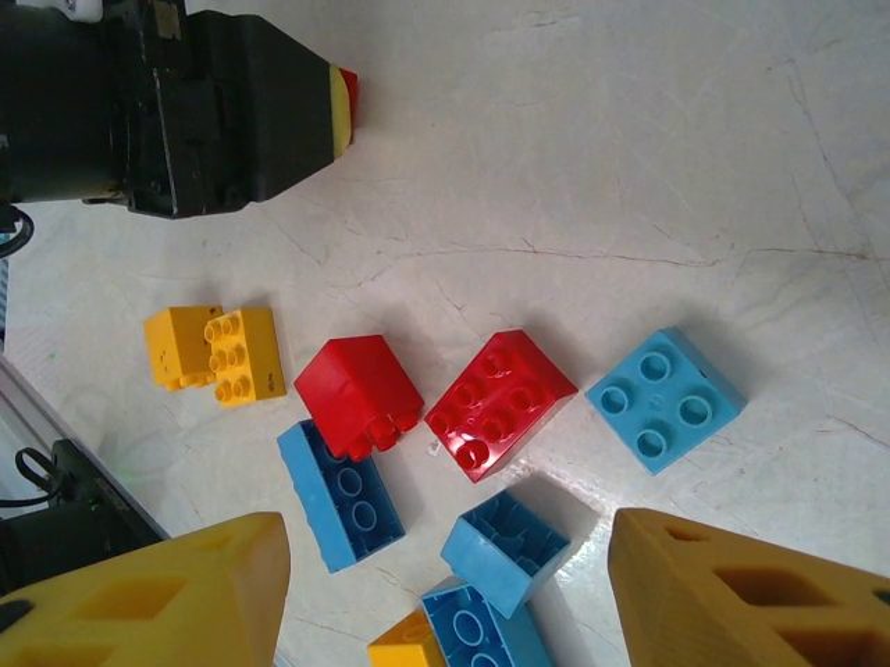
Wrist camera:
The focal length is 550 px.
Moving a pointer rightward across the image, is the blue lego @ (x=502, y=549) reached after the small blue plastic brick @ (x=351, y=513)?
yes
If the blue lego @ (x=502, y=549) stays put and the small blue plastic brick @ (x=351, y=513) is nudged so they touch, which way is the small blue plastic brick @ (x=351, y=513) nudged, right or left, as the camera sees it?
right
